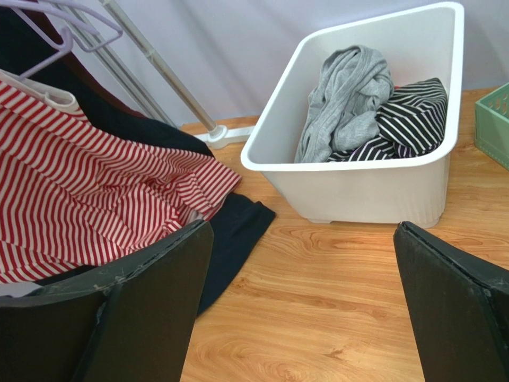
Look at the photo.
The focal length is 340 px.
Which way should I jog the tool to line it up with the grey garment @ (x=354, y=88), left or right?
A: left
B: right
B

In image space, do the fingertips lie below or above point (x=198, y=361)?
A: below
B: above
B

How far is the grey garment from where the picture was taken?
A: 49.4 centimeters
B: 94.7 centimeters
A

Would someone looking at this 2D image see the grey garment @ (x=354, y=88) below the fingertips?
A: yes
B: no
B

